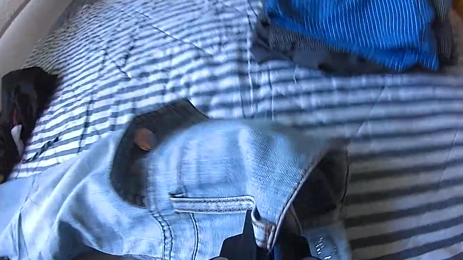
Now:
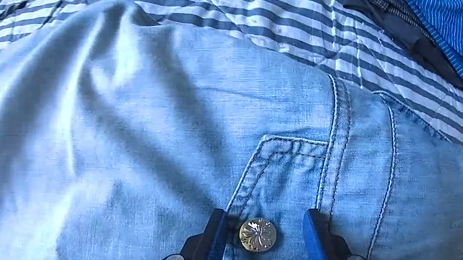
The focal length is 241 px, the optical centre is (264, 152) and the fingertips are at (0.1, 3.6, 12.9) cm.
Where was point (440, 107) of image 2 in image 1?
[372, 109]
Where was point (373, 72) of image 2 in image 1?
[289, 114]
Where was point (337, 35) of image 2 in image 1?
[254, 98]
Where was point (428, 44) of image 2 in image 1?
[339, 59]
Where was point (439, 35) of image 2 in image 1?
[346, 43]
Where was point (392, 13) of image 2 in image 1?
[298, 48]
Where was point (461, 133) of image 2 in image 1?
[408, 123]
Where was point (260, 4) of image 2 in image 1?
[194, 102]
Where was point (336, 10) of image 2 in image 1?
[251, 73]
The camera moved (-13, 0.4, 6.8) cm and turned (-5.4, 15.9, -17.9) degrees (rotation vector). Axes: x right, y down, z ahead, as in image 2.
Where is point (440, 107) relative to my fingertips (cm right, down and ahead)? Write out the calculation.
Match in image 1: (372, 109)
Lens distortion: too large to triangulate
Depth ≈ 20.9 cm
Right of the camera ≈ 19.2 cm
Down from the camera ≈ -4.9 cm
From the fingertips = (right, down, depth) − fingertips = (19.2, -4.9, 20.9) − (0.1, 3.6, 12.9) = (19.1, -8.5, 8.0) cm
Would closing now pinch that exact spot? no
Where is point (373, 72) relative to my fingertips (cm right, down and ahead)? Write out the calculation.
Match in image 1: (289, 114)
Lens distortion: too large to triangulate
Depth ≈ 19.5 cm
Right of the camera ≈ 9.9 cm
Down from the camera ≈ -7.3 cm
From the fingertips = (right, down, depth) − fingertips = (9.9, -7.3, 19.5) − (0.1, 3.6, 12.9) = (9.8, -10.9, 6.6) cm
Would closing now pinch that exact spot? no
